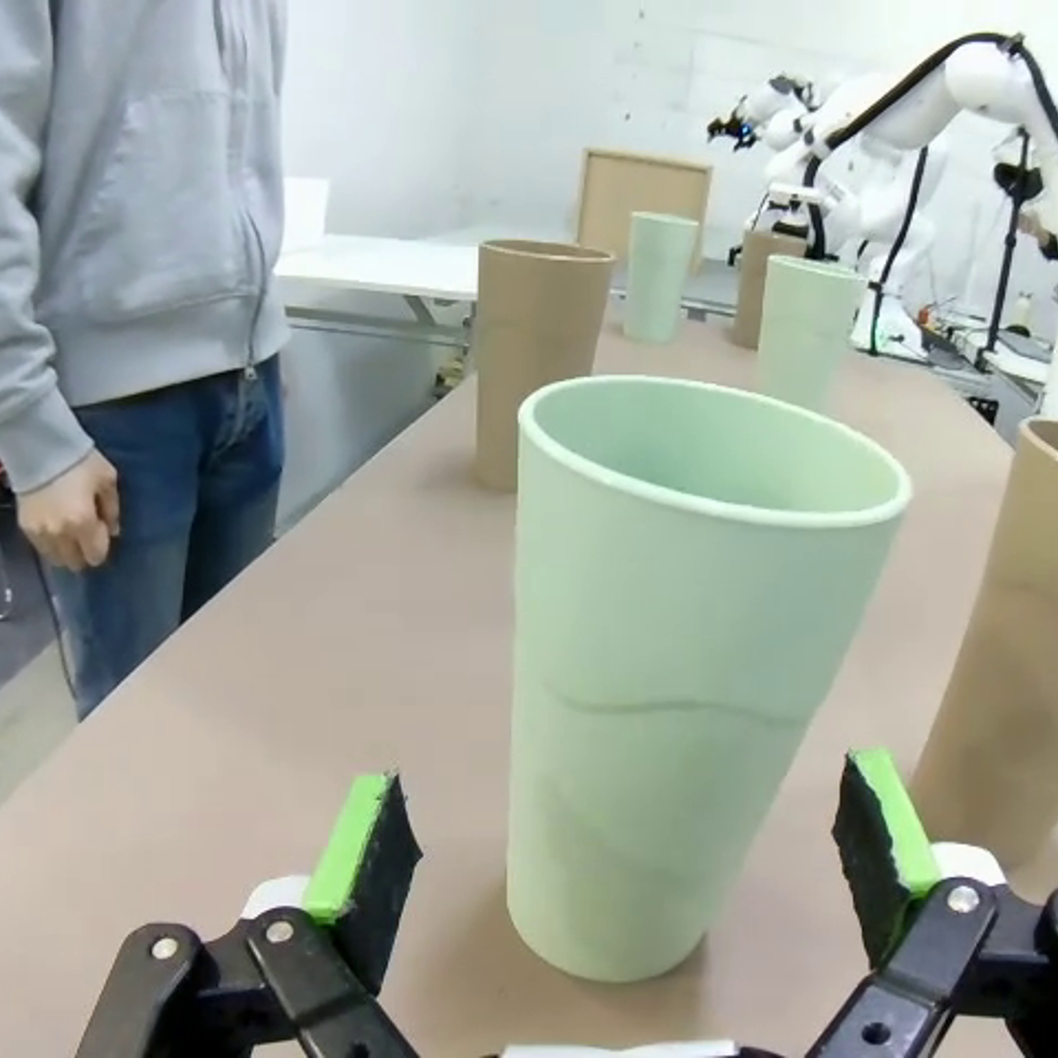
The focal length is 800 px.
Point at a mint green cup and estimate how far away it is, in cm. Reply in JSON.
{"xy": [708, 527], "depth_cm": 13.9}
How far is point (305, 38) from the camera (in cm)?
178.8
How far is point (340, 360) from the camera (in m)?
2.524
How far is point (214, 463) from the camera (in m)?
0.761
